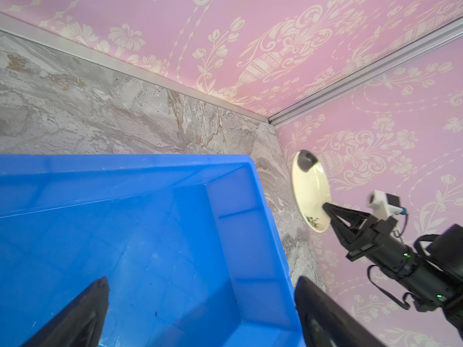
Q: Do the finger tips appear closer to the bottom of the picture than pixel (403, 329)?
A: no
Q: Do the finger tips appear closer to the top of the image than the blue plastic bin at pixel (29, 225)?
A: no
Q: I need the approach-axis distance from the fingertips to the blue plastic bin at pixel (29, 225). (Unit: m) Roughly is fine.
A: 0.07 m
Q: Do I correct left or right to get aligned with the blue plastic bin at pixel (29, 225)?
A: left
